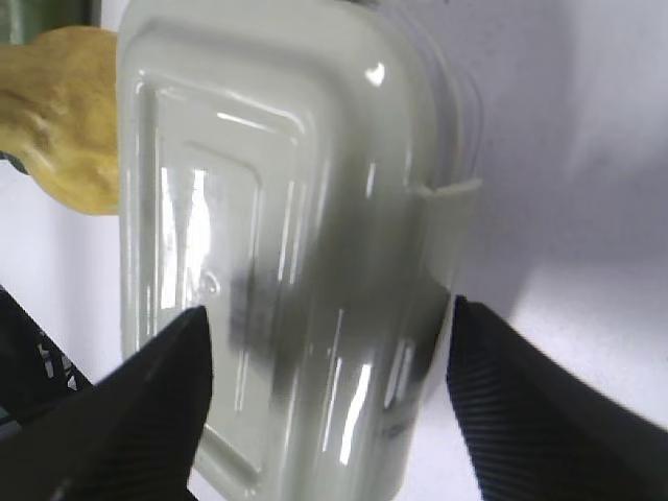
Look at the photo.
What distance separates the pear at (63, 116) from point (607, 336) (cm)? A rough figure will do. 19 cm
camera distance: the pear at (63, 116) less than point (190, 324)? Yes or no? no
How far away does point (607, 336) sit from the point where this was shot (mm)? 130 mm
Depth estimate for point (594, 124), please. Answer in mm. 123 mm
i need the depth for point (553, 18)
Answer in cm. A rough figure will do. 12 cm
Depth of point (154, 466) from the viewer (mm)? 84 mm
